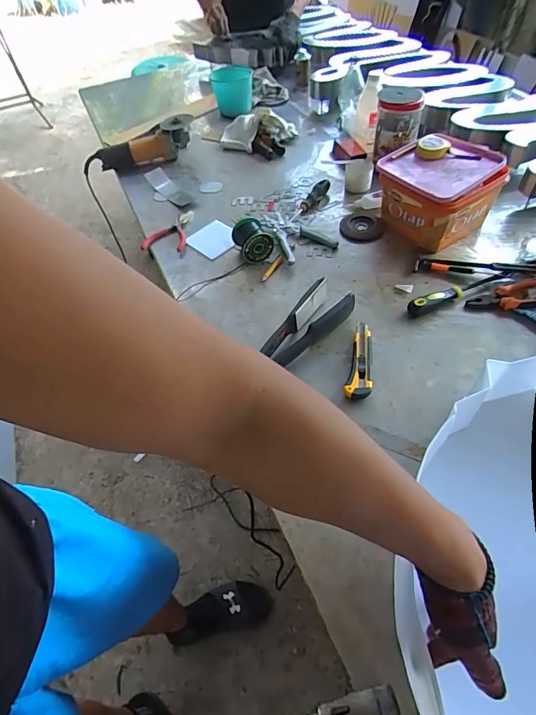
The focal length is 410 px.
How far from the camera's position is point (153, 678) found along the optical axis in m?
1.074

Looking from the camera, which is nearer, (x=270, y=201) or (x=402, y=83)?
(x=270, y=201)

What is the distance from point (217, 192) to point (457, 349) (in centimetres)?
73.0

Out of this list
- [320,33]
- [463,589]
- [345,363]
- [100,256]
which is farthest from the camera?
[320,33]

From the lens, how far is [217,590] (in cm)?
115.4

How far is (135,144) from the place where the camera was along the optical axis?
3.829 ft

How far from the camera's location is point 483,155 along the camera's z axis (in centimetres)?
84.4

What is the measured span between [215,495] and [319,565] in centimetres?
87.5

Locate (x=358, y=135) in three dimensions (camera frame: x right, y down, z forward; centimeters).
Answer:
(25.5, -62.2, 115.0)

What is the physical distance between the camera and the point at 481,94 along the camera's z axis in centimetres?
120.0

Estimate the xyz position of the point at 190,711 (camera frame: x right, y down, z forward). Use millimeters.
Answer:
(-193, 884, 1024)

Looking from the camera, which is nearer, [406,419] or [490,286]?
[406,419]

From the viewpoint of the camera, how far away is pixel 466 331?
29.08 inches

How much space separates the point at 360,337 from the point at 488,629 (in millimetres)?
471

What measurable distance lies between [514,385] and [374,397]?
8.39 inches

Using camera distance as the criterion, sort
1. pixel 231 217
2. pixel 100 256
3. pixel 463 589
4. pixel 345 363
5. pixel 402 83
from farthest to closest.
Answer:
pixel 402 83
pixel 231 217
pixel 345 363
pixel 463 589
pixel 100 256

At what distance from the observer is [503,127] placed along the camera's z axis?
1.004 metres

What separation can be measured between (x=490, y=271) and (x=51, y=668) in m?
0.933

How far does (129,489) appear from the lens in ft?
4.547

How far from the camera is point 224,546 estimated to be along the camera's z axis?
4.094 ft

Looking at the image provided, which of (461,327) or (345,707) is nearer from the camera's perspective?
(345,707)

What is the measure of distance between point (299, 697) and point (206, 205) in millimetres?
1256

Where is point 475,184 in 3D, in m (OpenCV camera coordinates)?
(0.403, -0.336, 0.797)
